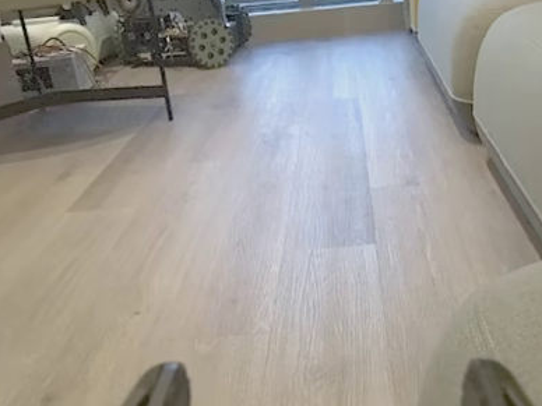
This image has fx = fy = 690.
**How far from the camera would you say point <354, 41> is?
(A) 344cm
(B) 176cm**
(A) 344cm

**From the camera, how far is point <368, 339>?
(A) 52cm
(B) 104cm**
(B) 104cm

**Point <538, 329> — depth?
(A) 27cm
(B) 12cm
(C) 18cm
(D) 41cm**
(D) 41cm

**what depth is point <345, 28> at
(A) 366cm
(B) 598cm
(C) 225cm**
(A) 366cm

